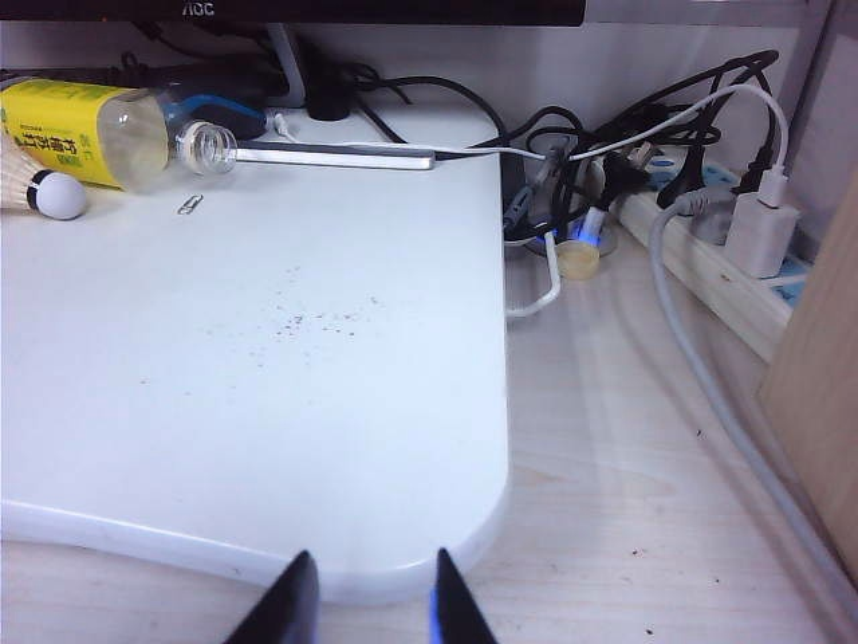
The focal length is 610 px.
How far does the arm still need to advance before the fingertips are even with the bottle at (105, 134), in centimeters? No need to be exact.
about 31 centimetres

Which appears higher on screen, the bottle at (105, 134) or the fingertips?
the bottle at (105, 134)

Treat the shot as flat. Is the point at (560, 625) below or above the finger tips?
below

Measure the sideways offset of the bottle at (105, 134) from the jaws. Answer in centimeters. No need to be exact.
20 centimetres left

